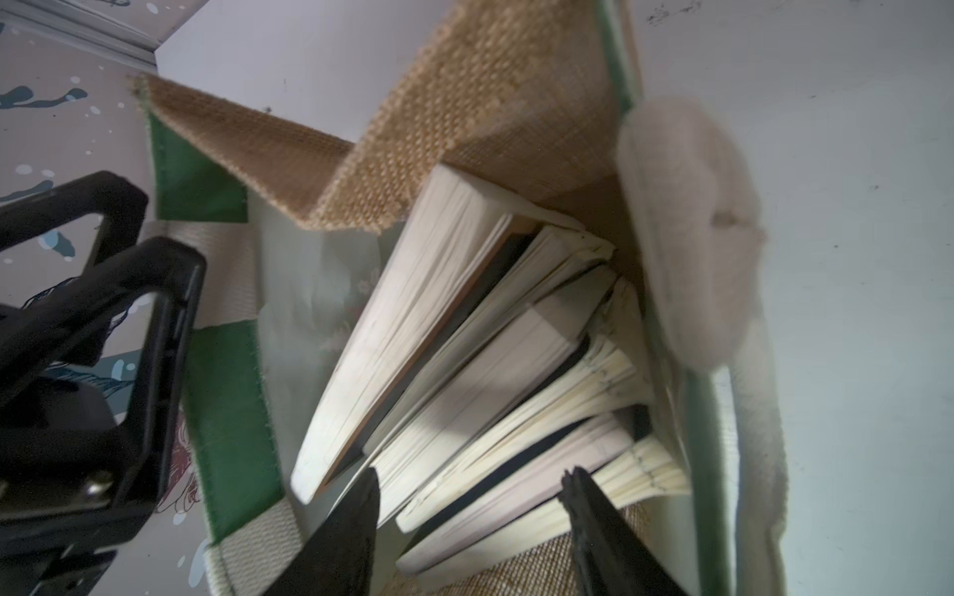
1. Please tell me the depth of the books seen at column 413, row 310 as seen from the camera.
10.7 centimetres
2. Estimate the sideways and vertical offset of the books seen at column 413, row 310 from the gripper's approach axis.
2.0 centimetres left and 3.6 centimetres up
